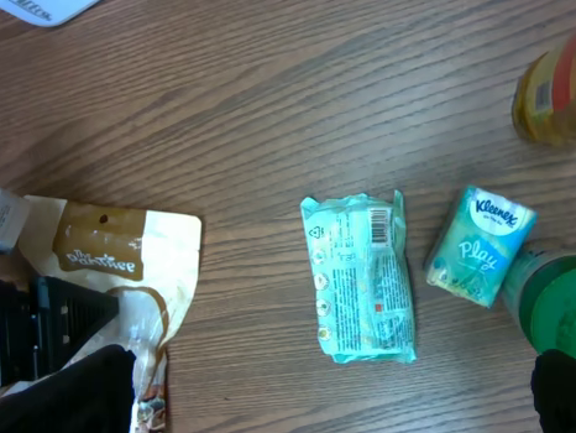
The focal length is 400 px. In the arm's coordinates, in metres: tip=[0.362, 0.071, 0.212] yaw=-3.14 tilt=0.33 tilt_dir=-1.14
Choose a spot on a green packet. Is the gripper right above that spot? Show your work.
Green packet: pixel (355, 224)
Spot straight below the gripper: (382, 235)
Gap right in the image ≈ -0.020 m
Gap up in the image ≈ 0.007 m
Image right, in the arm's axes = (cos(yaw), sin(yaw)) = (cos(-3.14), sin(-3.14)) = (-1.000, -0.002)
Image up, in the arm's axes = (-sin(yaw), cos(yaw)) = (0.002, -1.000)
Move = gap right × image right + gap up × image up = -0.020 × (-1.000, -0.002) + 0.007 × (0.002, -1.000) = (0.020, -0.007) m
Goal = tip + move = (0.362, 0.071) + (0.020, -0.007) = (0.382, 0.064) m
Length of the move = √(0.020² + (-0.007)²) = 0.021 m
Lined up (within 0.02 m)? 0.021 ≥ 0.02, so no
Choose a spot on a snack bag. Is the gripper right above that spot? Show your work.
Snack bag: pixel (121, 251)
Spot straight below the gripper: (382, 235)
Gap right in the image ≈ -0.227 m
Gap up in the image ≈ -0.025 m
Image right, in the arm's axes = (cos(yaw), sin(yaw)) = (cos(-3.14), sin(-3.14)) = (-1.000, -0.002)
Image up, in the arm's axes = (-sin(yaw), cos(yaw)) = (0.002, -1.000)
Move = gap right × image right + gap up × image up = -0.227 × (-1.000, -0.002) + (-0.025) × (0.002, -1.000) = (0.227, 0.025) m
Goal = tip + move = (0.362, 0.071) + (0.227, 0.025) = (0.589, 0.096) m
Length of the move = √(0.227² + 0.025²) = 0.228 m
Lined up (within 0.02 m)? 0.228 ≥ 0.02, so no
